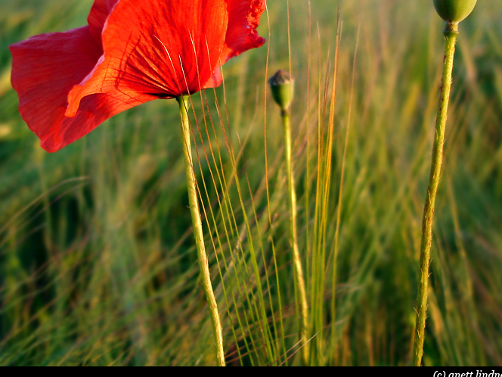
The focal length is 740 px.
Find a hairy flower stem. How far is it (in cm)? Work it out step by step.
Location: (431, 191)
Edges: (413, 363), (449, 24)
Size in pixels = √((449 − 413)² + (363 − 24)²) = 341 px
True size ≈ 8.0 cm
Distance from the camera = focal length × true size / size in pixels = 740 × 8.0 / 341 = 17.4 cm
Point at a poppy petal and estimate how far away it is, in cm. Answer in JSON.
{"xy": [156, 31], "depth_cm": 18.5}
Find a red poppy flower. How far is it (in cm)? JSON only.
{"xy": [146, 29], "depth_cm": 18.3}
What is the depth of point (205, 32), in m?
0.188
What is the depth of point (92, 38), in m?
0.199
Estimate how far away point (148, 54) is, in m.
0.187
